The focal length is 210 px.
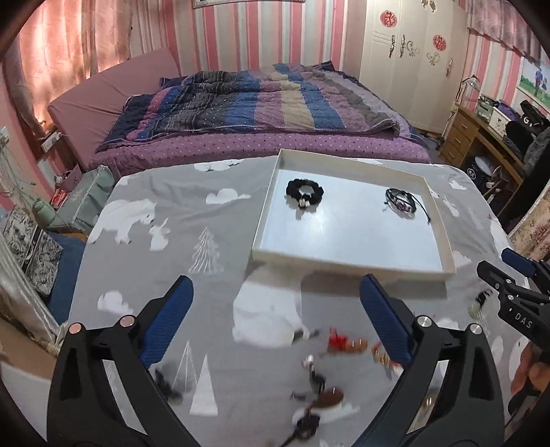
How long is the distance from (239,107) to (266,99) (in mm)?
216

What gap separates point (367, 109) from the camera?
118.9 centimetres

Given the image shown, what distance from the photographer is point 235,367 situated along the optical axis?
0.667ft

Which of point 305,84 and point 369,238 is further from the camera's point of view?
point 305,84

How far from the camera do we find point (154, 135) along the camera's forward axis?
3.419ft

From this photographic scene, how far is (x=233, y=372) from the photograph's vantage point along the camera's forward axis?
19.8 centimetres

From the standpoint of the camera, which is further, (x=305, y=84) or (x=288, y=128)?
(x=305, y=84)

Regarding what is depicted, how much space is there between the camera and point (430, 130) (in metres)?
2.23

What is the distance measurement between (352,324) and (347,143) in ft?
3.21

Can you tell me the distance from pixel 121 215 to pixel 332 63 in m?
2.94

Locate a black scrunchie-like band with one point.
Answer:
(304, 192)

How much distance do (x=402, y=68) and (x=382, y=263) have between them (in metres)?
2.59

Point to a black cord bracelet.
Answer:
(403, 203)

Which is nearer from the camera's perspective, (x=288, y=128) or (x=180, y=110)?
(x=288, y=128)

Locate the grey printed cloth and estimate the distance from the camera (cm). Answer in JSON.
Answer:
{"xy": [165, 241], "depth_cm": 31.1}

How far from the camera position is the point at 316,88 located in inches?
56.56

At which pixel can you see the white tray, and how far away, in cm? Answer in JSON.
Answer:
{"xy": [347, 268], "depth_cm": 26.5}

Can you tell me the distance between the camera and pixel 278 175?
0.41 meters

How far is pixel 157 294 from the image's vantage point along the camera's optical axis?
0.833ft

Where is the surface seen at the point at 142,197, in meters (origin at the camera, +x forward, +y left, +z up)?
(0.372, 0.268, 0.044)

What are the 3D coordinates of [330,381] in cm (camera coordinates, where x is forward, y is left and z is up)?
(19.2, -6.6, -19.1)
